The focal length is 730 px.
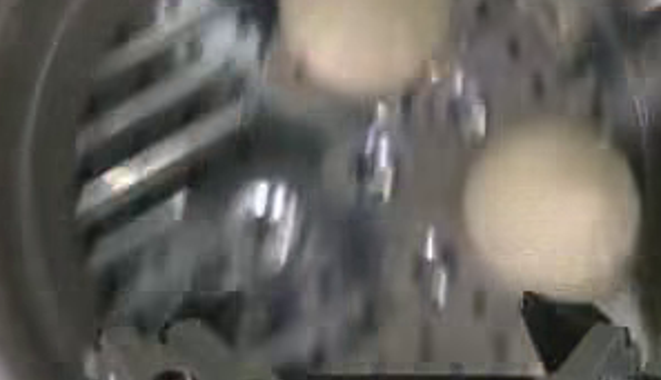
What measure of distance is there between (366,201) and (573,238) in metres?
0.090

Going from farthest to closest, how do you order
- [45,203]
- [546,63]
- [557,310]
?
[546,63] > [45,203] > [557,310]

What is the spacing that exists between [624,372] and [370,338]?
0.537 ft

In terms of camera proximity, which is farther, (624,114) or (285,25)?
(624,114)

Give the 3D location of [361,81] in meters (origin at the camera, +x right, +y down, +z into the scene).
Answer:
(0.013, -0.046, 0.301)

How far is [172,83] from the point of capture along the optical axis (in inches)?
12.52

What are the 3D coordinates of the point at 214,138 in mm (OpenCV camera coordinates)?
(-50, -23, 320)

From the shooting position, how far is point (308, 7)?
0.957 ft

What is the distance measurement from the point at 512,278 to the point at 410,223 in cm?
5.1

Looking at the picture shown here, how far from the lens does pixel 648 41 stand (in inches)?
12.45

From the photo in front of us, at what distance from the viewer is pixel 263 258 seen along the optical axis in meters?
0.320

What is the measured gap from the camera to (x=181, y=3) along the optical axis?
32.0 cm

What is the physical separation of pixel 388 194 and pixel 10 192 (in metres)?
0.156

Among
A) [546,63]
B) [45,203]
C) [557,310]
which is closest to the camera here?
[557,310]

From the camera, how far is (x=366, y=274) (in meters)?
0.326

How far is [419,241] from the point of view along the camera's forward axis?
1.081 ft

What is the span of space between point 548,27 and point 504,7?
2.4cm

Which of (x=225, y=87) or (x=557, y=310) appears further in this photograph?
(x=225, y=87)

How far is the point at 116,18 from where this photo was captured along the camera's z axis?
1.033ft

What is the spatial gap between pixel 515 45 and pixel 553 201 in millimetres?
85

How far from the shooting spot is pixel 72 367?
28.1cm

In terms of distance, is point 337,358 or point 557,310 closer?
point 557,310

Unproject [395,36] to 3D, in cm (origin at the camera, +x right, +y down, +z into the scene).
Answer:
(2.6, -6.2, 28.9)
